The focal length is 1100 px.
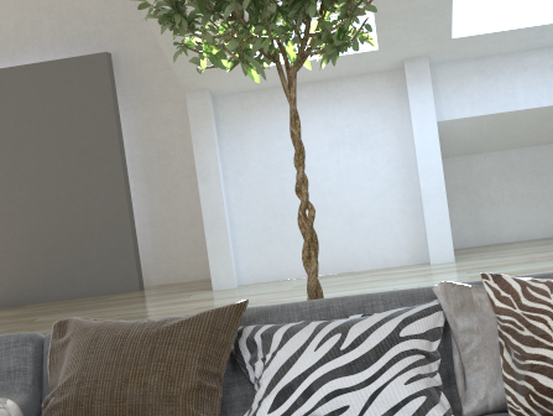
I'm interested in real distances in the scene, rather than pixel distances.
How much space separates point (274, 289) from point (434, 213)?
4.86 feet

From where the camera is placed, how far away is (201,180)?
30.7 feet

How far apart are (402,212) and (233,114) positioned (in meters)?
1.67

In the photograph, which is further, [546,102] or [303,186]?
[546,102]

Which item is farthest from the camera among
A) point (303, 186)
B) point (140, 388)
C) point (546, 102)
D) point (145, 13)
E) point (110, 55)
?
point (110, 55)

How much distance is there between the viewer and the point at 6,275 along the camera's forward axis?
10.3m

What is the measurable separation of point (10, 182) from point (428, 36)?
4.15 metres

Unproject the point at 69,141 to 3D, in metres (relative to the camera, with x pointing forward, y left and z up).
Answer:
(10.17, 1.93, 0.62)

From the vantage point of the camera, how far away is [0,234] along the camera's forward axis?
1030 cm

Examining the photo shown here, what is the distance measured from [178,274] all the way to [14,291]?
5.16 ft

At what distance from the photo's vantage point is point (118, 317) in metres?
8.46

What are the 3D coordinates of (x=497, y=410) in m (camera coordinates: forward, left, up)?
(2.58, -0.51, -0.47)

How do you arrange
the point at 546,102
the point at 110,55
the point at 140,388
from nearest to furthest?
the point at 140,388 → the point at 546,102 → the point at 110,55

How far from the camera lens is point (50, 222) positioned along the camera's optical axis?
10.2 m

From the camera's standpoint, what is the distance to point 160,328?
275 centimetres

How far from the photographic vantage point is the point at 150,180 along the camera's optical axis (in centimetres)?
1044

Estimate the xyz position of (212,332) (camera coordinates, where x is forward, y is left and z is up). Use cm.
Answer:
(275, 16, -31)

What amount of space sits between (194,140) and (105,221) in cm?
141

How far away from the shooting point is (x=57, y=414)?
2704 millimetres

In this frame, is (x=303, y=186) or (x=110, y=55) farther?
(x=110, y=55)

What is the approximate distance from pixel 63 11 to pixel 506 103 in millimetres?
4245

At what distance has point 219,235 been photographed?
9382 mm
